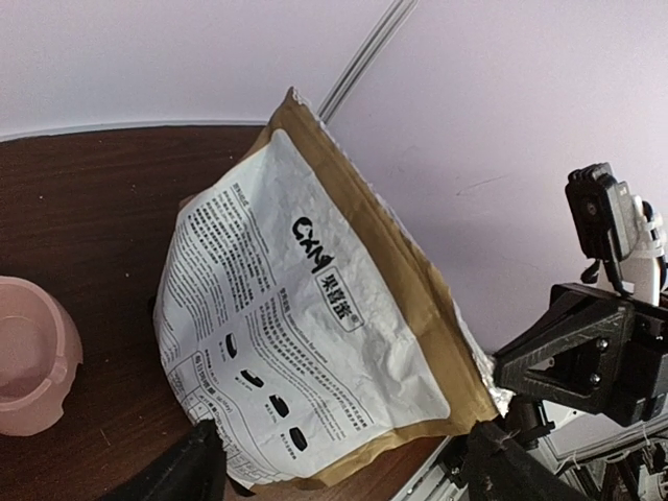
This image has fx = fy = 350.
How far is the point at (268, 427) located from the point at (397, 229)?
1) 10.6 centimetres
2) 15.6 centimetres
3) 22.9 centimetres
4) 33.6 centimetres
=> 2
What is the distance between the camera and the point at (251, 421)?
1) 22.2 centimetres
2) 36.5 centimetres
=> 1
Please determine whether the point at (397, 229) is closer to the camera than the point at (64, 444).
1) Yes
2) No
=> 1
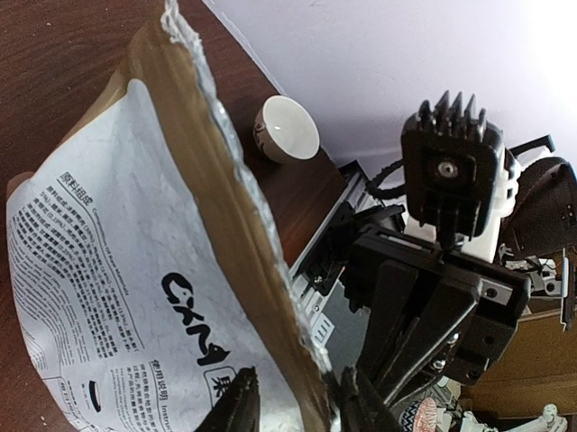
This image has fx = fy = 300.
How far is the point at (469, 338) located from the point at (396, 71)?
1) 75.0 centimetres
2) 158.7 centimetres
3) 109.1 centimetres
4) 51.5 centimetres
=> 4
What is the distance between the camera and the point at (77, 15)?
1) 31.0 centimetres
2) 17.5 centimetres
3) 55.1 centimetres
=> 1
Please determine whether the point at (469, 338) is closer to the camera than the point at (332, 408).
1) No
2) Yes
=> 1
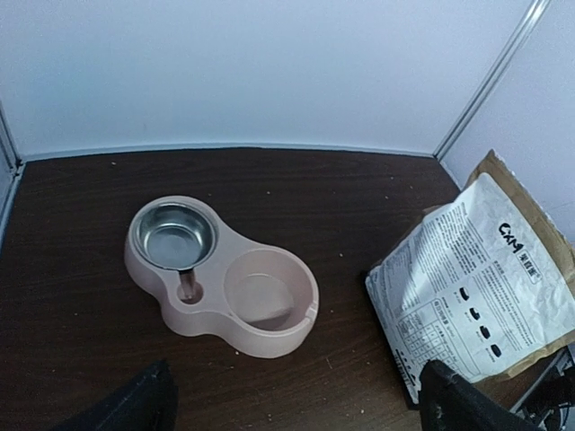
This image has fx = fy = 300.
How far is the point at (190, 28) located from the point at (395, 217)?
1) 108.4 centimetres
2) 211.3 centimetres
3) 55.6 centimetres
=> 3
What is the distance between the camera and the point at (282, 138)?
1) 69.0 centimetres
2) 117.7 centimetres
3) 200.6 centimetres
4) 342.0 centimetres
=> 1
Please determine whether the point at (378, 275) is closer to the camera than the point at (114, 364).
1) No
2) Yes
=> 1
